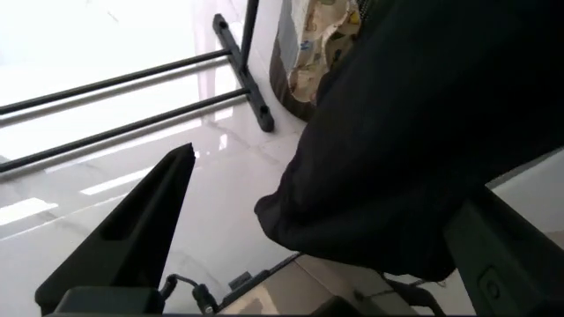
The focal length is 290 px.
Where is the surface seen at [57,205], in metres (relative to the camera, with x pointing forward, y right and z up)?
(0.640, -0.502, -0.104)

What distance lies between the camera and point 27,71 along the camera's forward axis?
28.25 inches

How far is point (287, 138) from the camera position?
2.751 feet

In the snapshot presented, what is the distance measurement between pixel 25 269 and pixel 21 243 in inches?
2.20

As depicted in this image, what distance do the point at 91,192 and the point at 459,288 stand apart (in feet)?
3.213

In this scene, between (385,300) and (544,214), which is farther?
(544,214)

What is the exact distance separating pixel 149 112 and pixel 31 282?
0.448 meters

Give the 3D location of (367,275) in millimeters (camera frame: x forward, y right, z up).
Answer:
(513, 156, -208)

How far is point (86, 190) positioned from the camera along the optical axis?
0.664 meters

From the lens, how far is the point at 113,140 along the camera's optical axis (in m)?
0.713

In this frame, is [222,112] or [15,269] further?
[222,112]

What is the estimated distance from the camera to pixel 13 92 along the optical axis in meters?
0.693

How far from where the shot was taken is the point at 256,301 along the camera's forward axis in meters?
0.459

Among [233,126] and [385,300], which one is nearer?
[385,300]

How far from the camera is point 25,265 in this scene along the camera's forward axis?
23.21 inches

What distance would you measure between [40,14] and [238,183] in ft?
2.333

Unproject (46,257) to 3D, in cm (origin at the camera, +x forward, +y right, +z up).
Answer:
(60.3, -49.8, -20.9)

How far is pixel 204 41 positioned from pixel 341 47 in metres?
0.577

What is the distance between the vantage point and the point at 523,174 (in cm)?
82.6

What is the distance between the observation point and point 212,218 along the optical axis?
71.5 centimetres

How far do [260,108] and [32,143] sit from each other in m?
0.556
